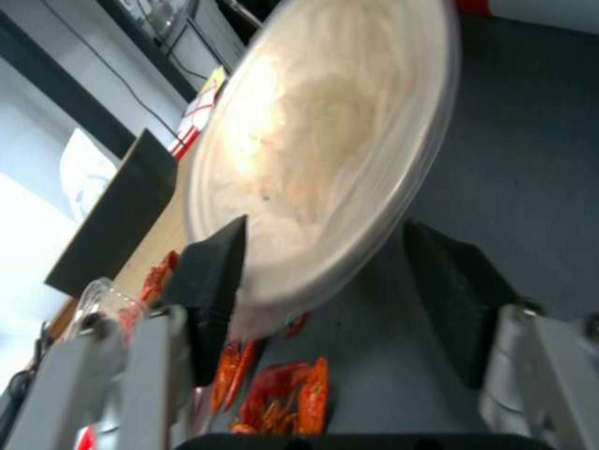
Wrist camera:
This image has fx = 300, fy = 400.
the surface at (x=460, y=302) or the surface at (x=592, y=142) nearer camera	The surface at (x=460, y=302).
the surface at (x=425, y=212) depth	15.5 centimeters.
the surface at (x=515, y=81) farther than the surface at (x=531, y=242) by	3.4 centimeters.
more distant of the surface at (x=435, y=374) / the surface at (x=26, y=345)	The surface at (x=26, y=345).
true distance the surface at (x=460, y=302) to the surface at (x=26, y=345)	90.2 centimeters.
